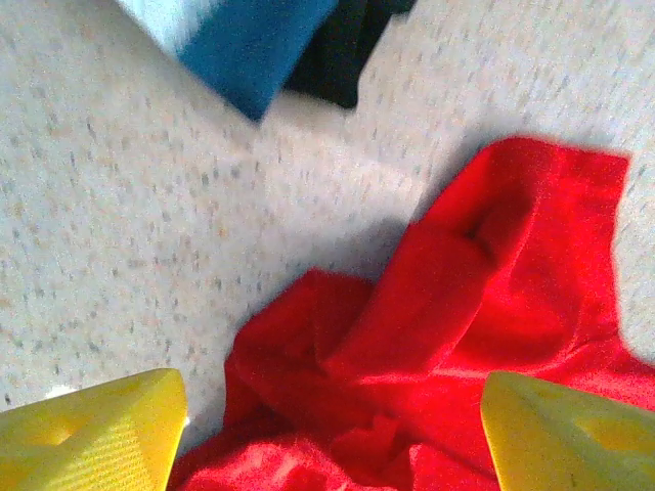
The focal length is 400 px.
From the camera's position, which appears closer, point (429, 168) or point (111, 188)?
point (111, 188)

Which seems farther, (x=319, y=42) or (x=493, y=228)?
(x=493, y=228)

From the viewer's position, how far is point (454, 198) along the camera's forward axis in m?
0.179

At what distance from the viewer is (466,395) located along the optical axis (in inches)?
7.54

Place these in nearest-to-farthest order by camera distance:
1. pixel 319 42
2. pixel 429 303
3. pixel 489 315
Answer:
pixel 319 42
pixel 429 303
pixel 489 315

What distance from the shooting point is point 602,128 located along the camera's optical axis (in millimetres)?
202

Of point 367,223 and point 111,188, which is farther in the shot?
point 367,223

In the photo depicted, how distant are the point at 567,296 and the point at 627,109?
0.102 meters

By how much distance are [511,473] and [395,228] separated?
0.117m

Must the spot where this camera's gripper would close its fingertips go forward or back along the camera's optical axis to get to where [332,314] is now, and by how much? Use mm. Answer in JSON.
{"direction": "forward", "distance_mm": 64}

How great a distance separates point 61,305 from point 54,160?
2.22 inches

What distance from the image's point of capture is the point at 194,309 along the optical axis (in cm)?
16.8

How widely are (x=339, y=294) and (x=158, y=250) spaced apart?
76mm

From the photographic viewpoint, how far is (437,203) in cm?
18.1

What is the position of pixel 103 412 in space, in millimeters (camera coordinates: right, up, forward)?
(-40, -30, 70)

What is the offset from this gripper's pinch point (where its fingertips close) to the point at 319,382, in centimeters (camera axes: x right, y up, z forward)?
(-0.4, -2.3, 7.4)

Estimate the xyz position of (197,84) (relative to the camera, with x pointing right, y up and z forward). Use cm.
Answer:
(-5.1, 6.3, 15.6)

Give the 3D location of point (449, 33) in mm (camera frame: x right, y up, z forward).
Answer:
(55, 95, 176)

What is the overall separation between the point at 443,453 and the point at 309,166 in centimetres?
14.9

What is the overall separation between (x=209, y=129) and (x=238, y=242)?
0.047 metres

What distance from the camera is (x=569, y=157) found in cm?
19.2

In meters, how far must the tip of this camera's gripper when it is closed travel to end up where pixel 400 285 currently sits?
0.072

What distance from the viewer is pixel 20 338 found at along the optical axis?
154 millimetres

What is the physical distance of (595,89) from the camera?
19.7 cm

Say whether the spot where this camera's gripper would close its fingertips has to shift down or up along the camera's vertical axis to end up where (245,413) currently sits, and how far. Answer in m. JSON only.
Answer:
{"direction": "down", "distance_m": 0.041}

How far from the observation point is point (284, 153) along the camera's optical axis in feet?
0.549

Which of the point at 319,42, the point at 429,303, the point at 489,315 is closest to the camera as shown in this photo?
the point at 319,42
